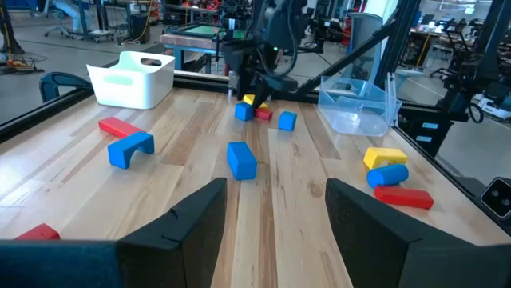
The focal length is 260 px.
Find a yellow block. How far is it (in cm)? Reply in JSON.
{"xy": [378, 155], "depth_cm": 44.1}
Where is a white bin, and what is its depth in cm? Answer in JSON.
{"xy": [133, 84], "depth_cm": 52.5}
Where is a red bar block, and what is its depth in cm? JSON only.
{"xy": [41, 233], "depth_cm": 24.2}
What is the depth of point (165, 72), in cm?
60.4
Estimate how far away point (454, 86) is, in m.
0.701
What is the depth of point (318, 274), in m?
0.258
